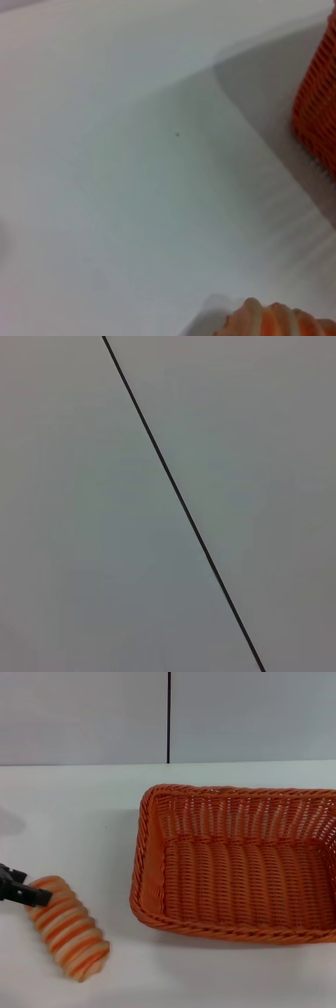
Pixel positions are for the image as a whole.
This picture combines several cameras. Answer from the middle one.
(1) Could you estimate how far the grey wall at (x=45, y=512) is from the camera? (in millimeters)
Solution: 405 millimeters.
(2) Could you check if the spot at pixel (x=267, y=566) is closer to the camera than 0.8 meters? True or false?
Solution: True.
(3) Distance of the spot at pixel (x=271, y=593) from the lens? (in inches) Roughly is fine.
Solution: 14 inches.
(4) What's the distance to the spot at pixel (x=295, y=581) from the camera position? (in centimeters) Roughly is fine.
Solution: 35 centimeters.
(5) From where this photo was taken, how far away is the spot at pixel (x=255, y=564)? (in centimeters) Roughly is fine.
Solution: 36 centimeters.
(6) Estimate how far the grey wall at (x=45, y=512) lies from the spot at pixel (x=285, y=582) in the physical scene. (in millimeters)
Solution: 227 millimeters.
